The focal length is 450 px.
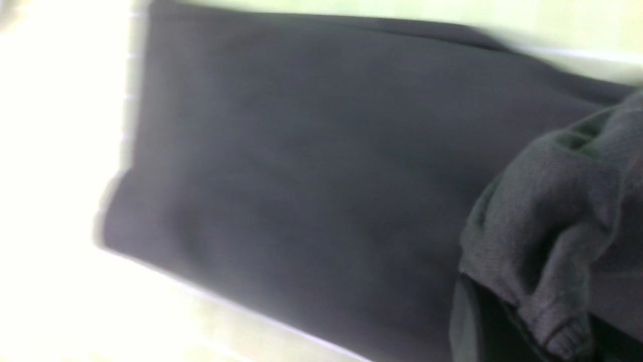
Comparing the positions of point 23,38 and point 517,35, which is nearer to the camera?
point 517,35

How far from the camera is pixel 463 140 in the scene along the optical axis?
0.995 ft

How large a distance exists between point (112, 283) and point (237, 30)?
0.26 metres

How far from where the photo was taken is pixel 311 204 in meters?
0.34

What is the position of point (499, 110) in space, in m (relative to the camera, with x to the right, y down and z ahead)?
(0.109, -0.051, 0.297)

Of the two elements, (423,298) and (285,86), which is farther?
(285,86)

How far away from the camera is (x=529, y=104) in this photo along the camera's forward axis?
29.1 cm

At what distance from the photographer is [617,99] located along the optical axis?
10.80 inches

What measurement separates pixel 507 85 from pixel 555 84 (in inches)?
1.12

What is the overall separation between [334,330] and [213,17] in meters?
0.26

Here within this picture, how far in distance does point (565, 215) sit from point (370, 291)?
0.721 feet

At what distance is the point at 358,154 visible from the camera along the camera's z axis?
1.087ft

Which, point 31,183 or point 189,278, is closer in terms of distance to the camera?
point 189,278

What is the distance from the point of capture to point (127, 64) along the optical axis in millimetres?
420

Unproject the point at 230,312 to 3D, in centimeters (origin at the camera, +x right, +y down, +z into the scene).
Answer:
(-8.4, 10.3, 38.1)

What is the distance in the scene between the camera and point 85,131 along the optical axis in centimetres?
44.3

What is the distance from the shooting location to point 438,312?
0.30 m

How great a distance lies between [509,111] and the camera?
0.29 metres

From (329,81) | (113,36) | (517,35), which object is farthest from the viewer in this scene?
(113,36)

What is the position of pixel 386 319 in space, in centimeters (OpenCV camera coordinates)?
(3.8, 9.0, 31.6)

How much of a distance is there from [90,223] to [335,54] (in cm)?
28.8

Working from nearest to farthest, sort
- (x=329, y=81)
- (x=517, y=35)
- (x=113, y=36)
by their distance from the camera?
(x=517, y=35)
(x=329, y=81)
(x=113, y=36)

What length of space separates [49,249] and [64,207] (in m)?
0.05
